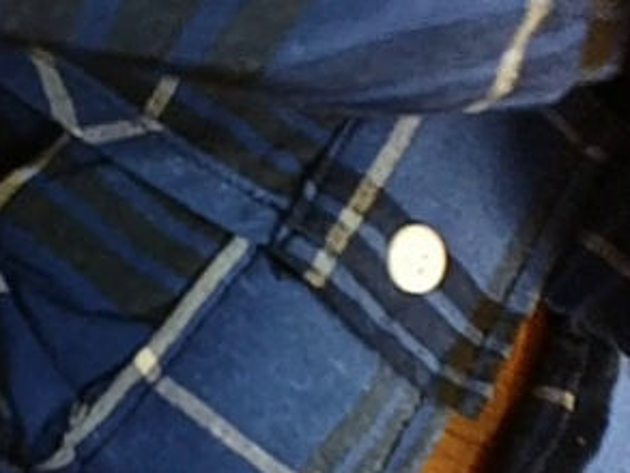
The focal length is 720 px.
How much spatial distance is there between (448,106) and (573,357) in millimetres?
84

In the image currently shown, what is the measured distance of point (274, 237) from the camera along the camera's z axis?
12.4cm

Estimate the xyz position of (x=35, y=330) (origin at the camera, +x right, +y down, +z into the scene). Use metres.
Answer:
(-0.042, 0.014, 0.103)

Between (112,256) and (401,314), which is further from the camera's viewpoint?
(401,314)

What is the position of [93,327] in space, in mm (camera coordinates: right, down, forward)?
(-34, 14, 108)

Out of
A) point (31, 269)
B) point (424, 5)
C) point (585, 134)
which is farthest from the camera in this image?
point (585, 134)

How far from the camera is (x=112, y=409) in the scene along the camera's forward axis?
0.355ft

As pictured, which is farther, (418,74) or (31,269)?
(31,269)

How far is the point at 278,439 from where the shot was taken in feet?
0.400

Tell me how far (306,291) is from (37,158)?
0.051m

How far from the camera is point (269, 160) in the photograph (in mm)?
127

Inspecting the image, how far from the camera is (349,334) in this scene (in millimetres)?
130

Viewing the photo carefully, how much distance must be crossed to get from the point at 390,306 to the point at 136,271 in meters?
0.048

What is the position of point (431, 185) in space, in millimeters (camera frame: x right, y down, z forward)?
(23, -10, 140)

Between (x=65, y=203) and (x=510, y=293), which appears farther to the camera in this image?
(x=510, y=293)

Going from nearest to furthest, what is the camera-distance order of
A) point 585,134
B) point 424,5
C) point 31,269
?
point 424,5
point 31,269
point 585,134

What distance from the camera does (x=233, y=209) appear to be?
12.2 centimetres

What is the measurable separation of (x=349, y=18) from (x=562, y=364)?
0.366 ft

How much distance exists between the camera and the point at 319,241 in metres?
0.127

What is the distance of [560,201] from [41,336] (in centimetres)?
11.2

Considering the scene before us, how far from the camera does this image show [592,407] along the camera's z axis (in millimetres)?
141

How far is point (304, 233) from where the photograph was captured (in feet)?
0.414

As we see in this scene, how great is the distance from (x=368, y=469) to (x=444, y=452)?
23 mm
